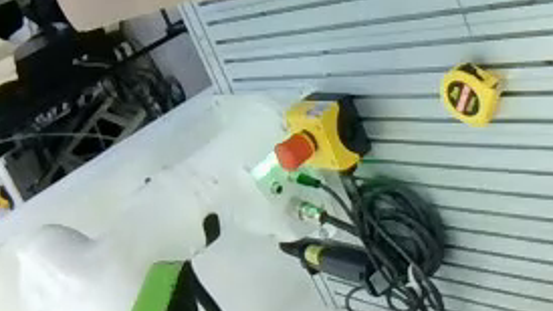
[request] will need to grip the yellow tape measure located at [471, 87], how wide is it
(Unit: cm)
[reply] Best guess: 6.0 centimeters.
